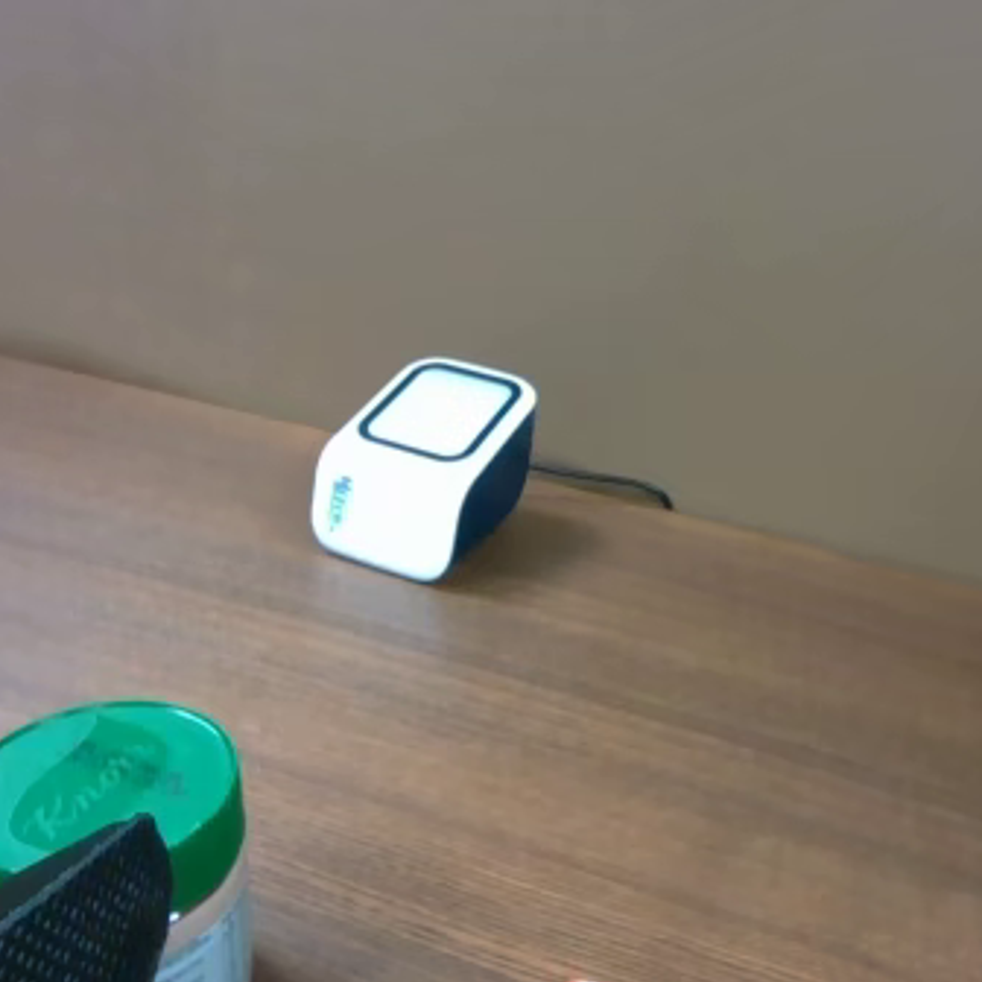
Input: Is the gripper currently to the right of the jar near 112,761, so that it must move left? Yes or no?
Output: Yes.
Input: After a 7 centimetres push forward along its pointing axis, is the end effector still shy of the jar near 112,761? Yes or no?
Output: Yes.
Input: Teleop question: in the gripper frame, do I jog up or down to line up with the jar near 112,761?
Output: Down.
